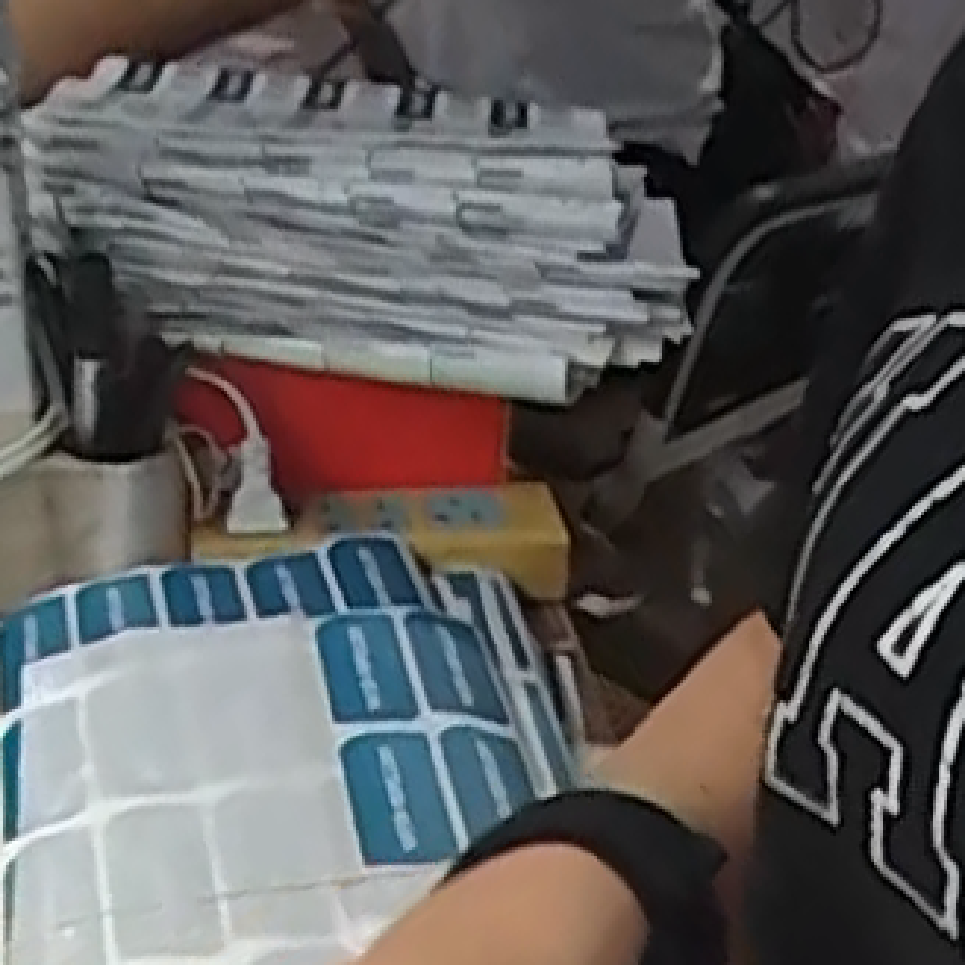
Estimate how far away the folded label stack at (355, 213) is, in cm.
72.1
